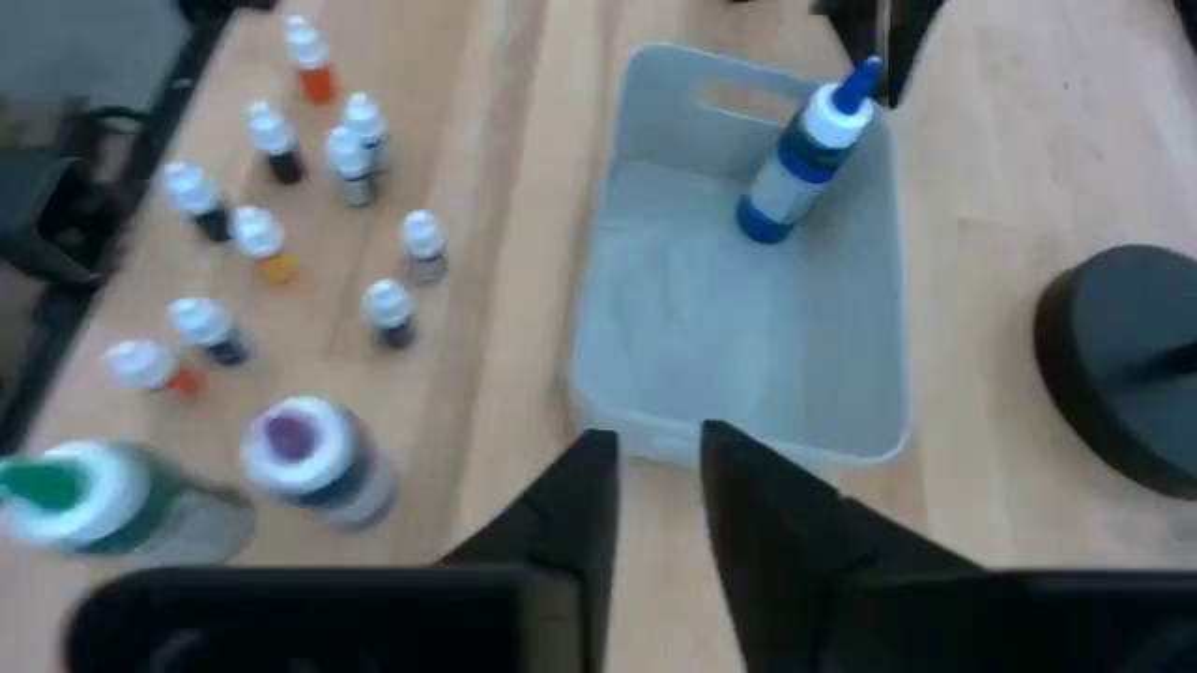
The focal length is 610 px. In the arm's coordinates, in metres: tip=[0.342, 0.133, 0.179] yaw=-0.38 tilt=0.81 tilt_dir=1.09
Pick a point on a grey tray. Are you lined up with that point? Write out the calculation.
Grey tray: pixel (749, 356)
Where the gripper would land, going straight down: (579, 553)
Gap right in the picture ~ 0.088 m
Gap up in the picture ~ 0.102 m
Picture right, in the arm's axes = (cos(yaw), sin(yaw)) = (cos(-0.38), sin(-0.38)) = (0.929, -0.371)
Picture up, in the arm's axes = (-sin(yaw), cos(yaw)) = (0.371, 0.929)
Move = gap right * picture right + gap up * picture up = 0.088 * (0.929, -0.371) + 0.102 * (0.371, 0.929) = (0.120, 0.062) m
Goal = tip + move = (0.342, 0.133) + (0.120, 0.062) = (0.462, 0.195) m
Length of the move = sqrt(0.120**2 + 0.062**2) = 0.135 m
Lined up (within 0.02 m)? 0.135 >= 0.02, so no
